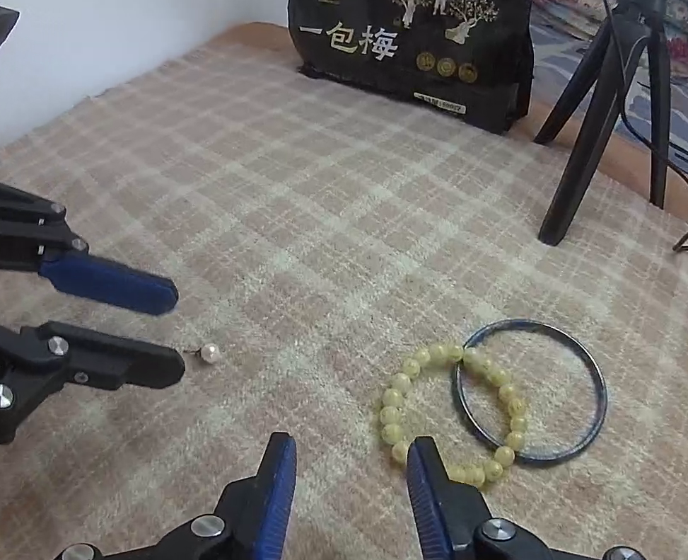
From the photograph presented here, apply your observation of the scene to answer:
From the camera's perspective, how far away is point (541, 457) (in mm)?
148

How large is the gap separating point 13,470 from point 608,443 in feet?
0.867

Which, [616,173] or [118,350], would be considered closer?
[118,350]

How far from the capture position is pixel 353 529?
0.436 ft

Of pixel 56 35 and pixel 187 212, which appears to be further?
pixel 56 35

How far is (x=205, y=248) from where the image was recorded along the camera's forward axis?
0.233m

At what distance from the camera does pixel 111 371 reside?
12.8cm

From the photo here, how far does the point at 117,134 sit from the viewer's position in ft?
1.116

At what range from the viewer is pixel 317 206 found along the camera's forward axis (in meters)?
0.256

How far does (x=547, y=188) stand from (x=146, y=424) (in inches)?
11.22

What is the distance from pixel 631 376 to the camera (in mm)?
174

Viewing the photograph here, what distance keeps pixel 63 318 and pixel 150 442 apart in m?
0.097

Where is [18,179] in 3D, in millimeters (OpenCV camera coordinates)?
(-289, -100, 302)

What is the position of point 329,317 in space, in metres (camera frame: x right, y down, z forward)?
(-0.007, 0.017, 0.198)

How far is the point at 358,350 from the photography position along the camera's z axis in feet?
0.610

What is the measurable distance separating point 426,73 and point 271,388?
29.5cm

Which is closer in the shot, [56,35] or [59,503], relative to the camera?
[59,503]

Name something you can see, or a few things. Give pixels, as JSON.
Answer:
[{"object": "bracelet", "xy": [449, 406]}]
